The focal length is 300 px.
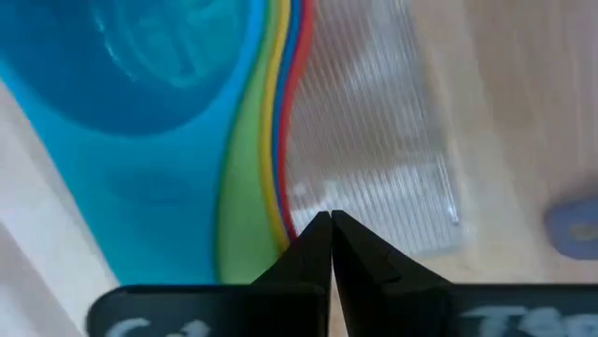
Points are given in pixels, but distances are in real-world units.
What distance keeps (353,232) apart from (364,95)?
70 millimetres

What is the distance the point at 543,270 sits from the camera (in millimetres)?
144

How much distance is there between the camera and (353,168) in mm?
142

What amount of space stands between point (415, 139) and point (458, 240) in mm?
54

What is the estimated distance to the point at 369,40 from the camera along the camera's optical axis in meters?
0.125

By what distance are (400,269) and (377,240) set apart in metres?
0.016

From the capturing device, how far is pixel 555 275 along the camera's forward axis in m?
0.145

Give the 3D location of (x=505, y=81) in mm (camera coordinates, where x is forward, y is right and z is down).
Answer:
(123, 84, -37)

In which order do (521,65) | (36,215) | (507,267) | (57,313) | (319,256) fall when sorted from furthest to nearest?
(57,313), (36,215), (507,267), (521,65), (319,256)

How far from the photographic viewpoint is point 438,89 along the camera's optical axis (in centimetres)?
12.7

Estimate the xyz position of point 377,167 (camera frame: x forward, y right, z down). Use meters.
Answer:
(0.141, 0.035, -0.002)

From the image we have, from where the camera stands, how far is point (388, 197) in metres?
0.144

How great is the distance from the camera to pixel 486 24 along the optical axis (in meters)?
0.118

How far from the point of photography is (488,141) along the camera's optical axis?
5.15 inches

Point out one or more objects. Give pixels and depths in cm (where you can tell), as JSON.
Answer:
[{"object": "basket floor", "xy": [375, 140], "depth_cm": 13.7}, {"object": "stacked handles", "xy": [249, 160]}]

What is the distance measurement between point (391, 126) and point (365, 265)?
8.3 cm

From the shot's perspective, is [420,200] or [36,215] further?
[36,215]
